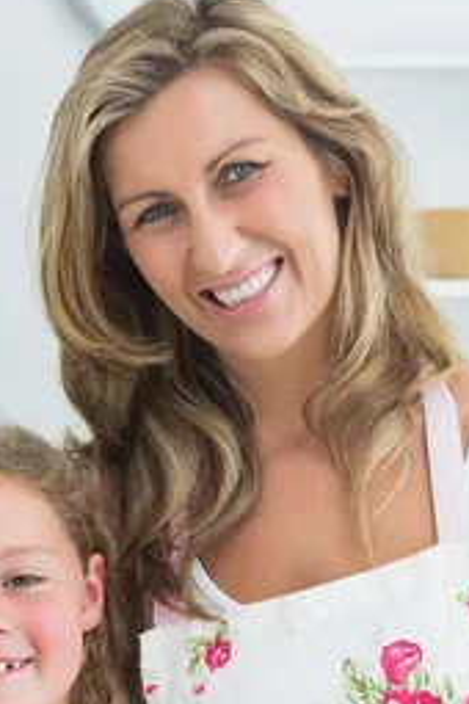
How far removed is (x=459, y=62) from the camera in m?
3.20

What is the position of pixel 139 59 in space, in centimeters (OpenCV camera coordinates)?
(-7, -21, 158)

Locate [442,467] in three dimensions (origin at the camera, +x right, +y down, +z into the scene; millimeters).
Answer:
(148, 83, 1579)

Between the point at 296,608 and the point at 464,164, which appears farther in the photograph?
the point at 464,164

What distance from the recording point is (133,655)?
1.63 meters

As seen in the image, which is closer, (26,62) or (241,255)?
(241,255)

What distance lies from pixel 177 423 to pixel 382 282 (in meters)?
0.19

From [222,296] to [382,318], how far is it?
0.14m

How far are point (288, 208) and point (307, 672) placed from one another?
327mm

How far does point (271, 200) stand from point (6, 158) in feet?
5.85

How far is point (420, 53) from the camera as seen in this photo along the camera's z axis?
10.9ft

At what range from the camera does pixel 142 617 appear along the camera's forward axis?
5.38 feet

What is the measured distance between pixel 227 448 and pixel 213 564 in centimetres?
9

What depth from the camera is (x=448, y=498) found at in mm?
1570

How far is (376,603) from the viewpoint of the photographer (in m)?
1.56

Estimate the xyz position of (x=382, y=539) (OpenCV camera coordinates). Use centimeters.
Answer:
(11, 14, 160)

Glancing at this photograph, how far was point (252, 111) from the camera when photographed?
158cm

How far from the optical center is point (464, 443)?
1.59 meters

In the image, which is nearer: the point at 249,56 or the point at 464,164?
the point at 249,56

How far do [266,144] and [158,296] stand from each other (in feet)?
0.55

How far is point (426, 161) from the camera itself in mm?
3397
